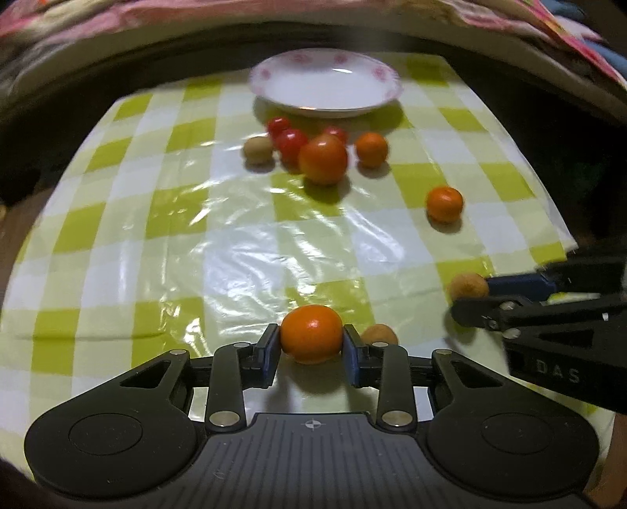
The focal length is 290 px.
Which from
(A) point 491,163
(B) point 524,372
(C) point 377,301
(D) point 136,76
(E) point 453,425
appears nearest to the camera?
(E) point 453,425

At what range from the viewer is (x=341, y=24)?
316mm

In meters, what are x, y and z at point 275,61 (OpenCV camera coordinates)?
(-0.050, -0.269, 0.318)

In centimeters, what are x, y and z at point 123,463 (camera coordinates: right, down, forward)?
(-3.7, 3.9, 3.8)

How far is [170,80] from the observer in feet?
1.151

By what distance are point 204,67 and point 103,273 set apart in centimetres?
34.0

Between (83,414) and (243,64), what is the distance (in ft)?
1.488

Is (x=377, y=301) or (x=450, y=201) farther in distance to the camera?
(x=450, y=201)

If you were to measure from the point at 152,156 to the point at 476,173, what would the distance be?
339 mm

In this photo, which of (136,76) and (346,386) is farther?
(136,76)

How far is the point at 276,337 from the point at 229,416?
7.2 cm

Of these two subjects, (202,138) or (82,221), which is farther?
(202,138)

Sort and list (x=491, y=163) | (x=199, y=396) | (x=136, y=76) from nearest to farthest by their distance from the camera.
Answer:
(x=199, y=396), (x=491, y=163), (x=136, y=76)

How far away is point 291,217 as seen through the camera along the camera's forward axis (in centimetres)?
22.6

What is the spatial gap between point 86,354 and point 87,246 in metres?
0.099

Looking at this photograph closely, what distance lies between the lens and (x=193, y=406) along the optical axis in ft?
0.480

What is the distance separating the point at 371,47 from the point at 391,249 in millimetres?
345

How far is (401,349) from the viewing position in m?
0.099

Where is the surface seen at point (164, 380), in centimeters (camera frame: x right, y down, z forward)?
(-4.3, 3.3, 7.2)

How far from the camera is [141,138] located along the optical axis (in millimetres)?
279

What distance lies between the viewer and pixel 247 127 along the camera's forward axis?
0.285m

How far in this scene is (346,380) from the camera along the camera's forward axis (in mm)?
165

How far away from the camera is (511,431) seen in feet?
0.154
